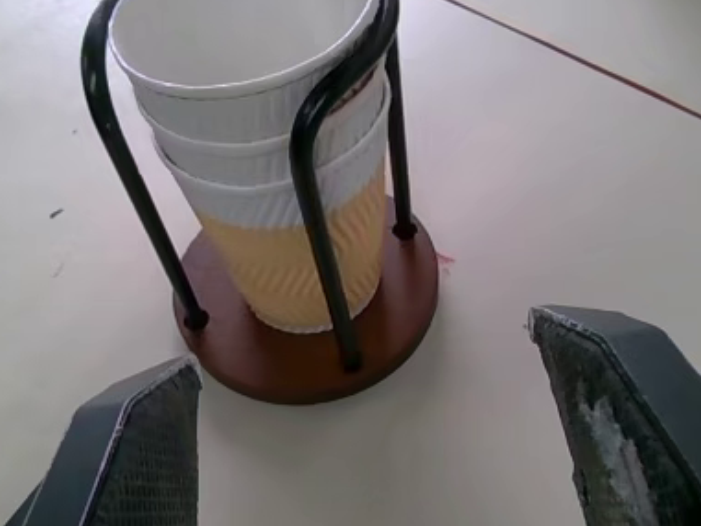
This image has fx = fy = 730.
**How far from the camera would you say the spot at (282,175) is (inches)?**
8 in

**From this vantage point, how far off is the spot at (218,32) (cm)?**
22 cm

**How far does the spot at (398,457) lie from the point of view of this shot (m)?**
0.24 m

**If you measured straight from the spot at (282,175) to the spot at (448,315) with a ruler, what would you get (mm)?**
106 mm

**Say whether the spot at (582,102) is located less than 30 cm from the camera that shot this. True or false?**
false

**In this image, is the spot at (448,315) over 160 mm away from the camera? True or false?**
true

